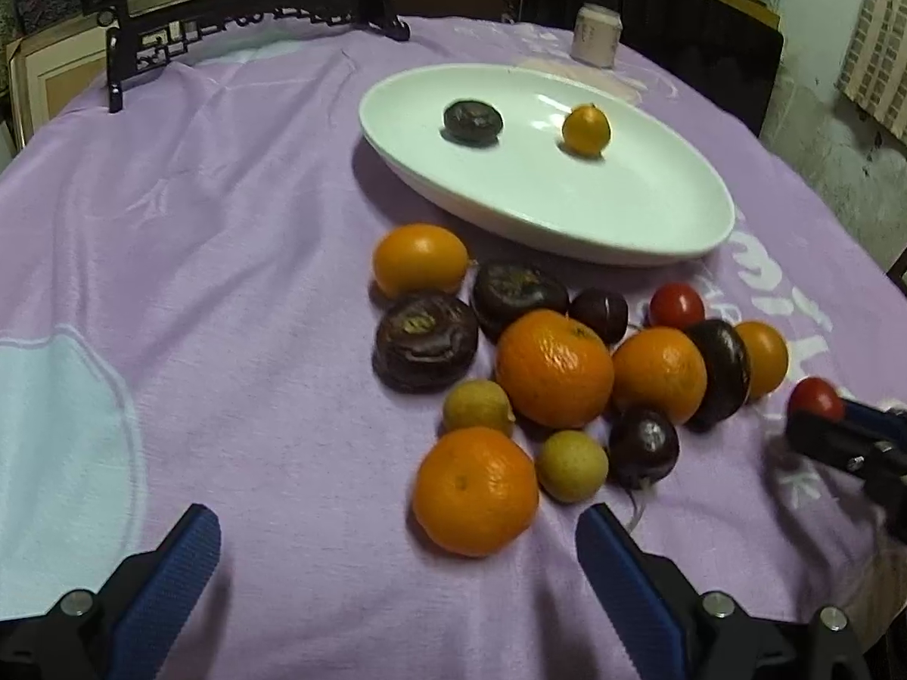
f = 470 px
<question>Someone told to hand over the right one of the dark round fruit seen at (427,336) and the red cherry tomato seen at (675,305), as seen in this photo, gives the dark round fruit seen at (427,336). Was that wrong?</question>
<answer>yes</answer>
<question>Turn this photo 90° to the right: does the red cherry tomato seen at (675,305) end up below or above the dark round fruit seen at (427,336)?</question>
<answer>below</answer>
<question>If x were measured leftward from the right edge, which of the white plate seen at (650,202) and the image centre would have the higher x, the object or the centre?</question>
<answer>the centre</answer>
